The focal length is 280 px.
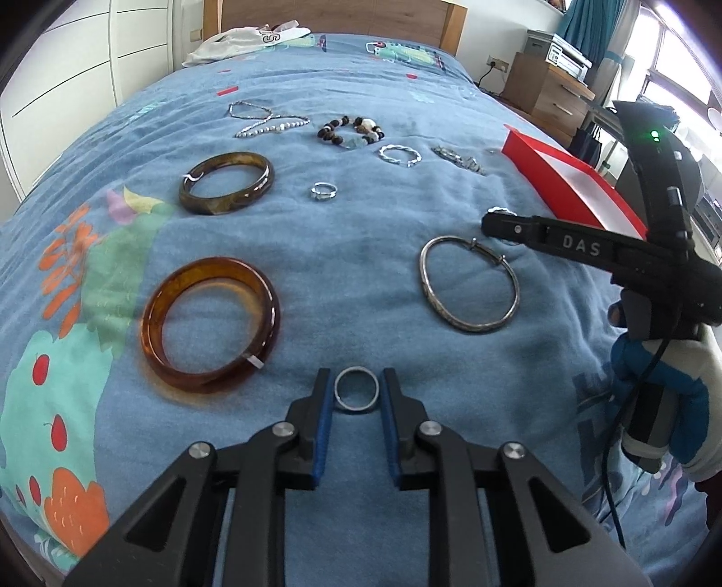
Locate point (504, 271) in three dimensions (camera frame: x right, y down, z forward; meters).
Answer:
(0.100, -0.022, 0.168)

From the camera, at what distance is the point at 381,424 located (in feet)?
0.357

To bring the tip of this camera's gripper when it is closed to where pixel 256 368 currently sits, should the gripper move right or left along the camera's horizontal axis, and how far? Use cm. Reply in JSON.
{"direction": "left", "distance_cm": 4.5}

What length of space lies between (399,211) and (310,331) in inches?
4.18

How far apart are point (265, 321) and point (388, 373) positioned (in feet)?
0.200

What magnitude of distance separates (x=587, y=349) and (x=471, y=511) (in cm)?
16.9

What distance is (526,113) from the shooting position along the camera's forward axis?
1.173 m

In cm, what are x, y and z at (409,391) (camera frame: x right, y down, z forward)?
(2.3, 3.9, 11.9)

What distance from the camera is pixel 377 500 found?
0.296ft

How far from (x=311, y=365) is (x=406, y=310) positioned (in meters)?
0.057

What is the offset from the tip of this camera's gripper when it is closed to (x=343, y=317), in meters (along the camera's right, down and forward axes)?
(-0.007, -0.028, 0.007)

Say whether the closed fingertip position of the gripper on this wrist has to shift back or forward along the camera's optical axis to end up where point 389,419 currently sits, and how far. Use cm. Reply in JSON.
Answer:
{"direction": "back", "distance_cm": 4.3}

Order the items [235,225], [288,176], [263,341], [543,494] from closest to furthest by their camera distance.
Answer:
[543,494], [263,341], [235,225], [288,176]

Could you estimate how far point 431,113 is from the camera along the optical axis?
0.335 metres

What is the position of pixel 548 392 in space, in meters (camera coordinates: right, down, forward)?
(0.109, 0.051, 0.125)

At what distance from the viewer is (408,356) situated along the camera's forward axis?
129 millimetres

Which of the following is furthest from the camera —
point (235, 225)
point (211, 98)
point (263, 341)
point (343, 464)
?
point (211, 98)

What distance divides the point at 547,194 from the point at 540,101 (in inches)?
66.36

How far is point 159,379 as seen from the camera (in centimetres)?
10.5

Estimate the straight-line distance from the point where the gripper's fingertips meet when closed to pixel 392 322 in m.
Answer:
0.032

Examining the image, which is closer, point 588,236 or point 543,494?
point 543,494

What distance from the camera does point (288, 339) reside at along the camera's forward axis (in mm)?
128

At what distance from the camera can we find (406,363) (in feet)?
0.417

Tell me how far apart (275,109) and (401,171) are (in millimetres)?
195

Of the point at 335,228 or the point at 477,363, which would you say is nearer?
the point at 477,363

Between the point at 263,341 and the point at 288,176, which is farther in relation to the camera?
the point at 288,176

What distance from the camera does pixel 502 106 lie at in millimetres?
619
